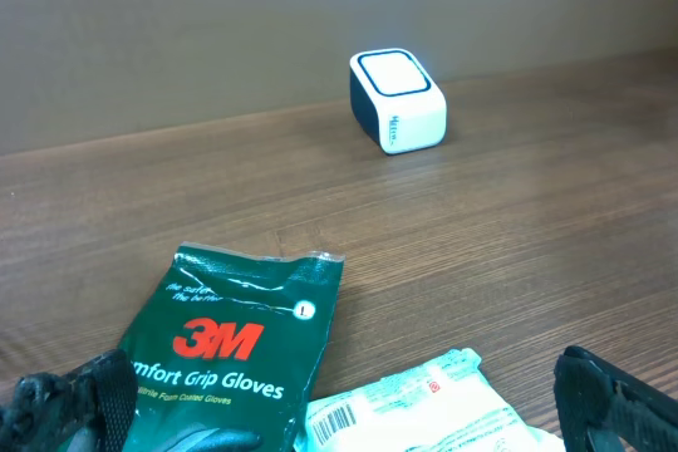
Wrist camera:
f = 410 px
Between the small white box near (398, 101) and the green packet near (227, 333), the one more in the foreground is the green packet.
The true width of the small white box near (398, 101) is 11.3 centimetres.
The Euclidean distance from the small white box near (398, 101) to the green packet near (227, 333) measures 31.9 centimetres.
